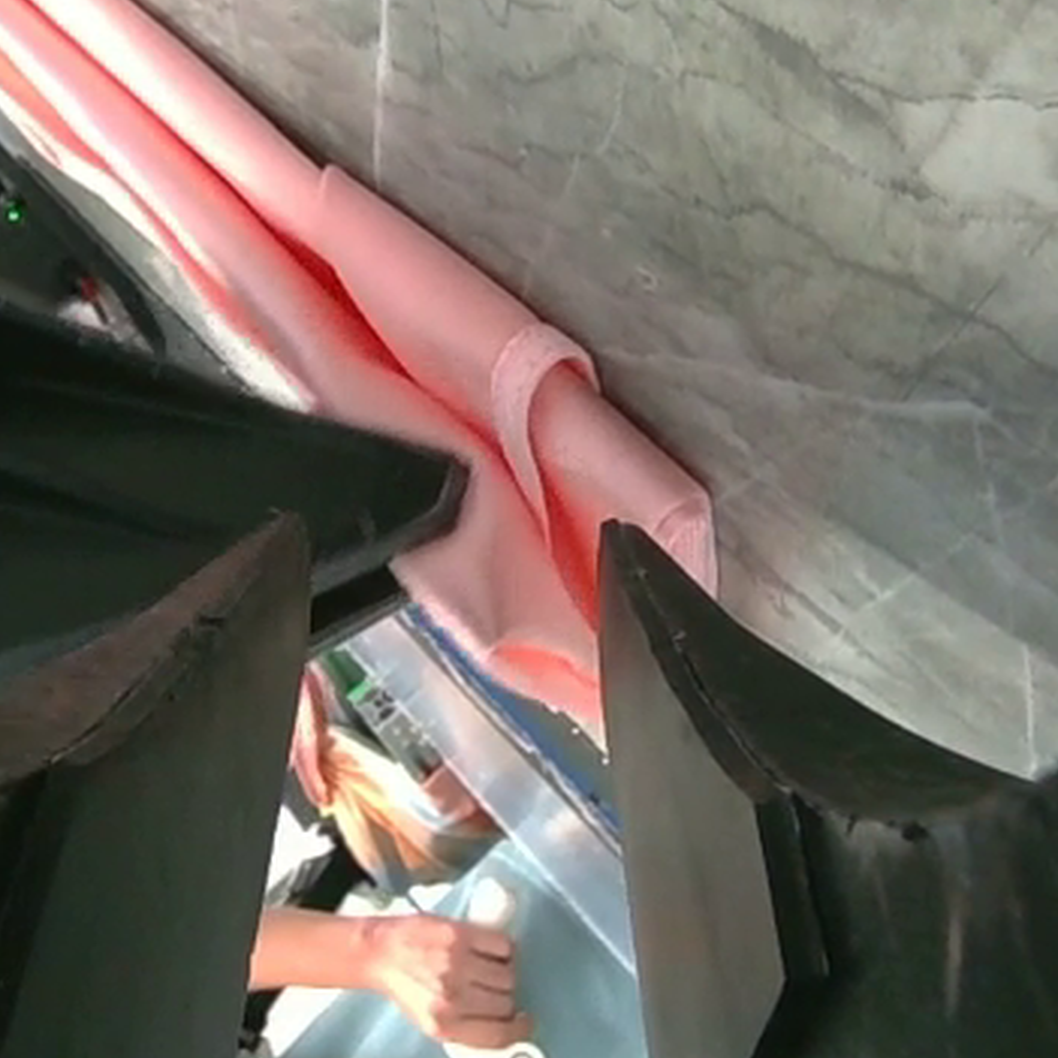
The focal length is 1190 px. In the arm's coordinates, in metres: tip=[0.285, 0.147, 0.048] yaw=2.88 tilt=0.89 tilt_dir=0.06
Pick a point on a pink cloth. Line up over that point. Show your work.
Pink cloth: at (384, 333)
Where the gripper would land: (656, 383)
Gap right in the image ≈ -0.039 m
Gap up in the image ≈ -0.020 m, ignoring height (the point only appears above the landing spot because of the viewpoint)
Image right, in the arm's axes = (cos(yaw), sin(yaw)) = (cos(2.88), sin(2.88)) = (-0.966, 0.259)
Image up, in the arm's axes = (-sin(yaw), cos(yaw)) = (-0.259, -0.966)
Move = gap right * image right + gap up * image up = -0.039 * (-0.966, 0.259) + (-0.020) * (-0.259, -0.966) = (0.043, 0.009) m
Goal = tip + move = (0.285, 0.147) + (0.043, 0.009) = (0.328, 0.156) m
Distance to move = sqrt(0.043^2 + 0.009^2) = 0.044 m
Already lined up (within 0.02 m)? 0.044 >= 0.02, so no
